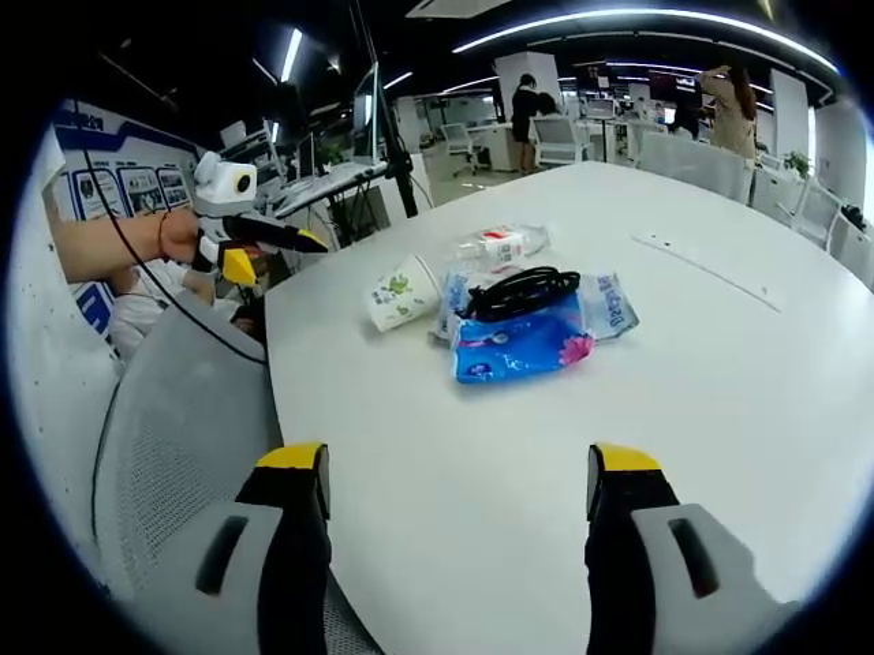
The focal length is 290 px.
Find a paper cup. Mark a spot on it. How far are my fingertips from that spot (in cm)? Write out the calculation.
Where the fingertips would meet: pixel (475, 436), depth ≈ 12.8 cm
Paper cup: pixel (404, 294), depth ≈ 30.9 cm
Forward = object depth - fingertip depth = 30.9 - 12.8 = 18.1 cm
Right of the fingertips ≈ -6.2 cm
Down from the fingertips ≈ -8.2 cm
Total distance = √(forward² + right² + down²) = √(18.1² + (-6.2)² + (-8.2)²) = 20.8 cm
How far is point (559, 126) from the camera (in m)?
2.255
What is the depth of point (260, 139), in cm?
330.6
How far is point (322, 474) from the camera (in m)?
0.088
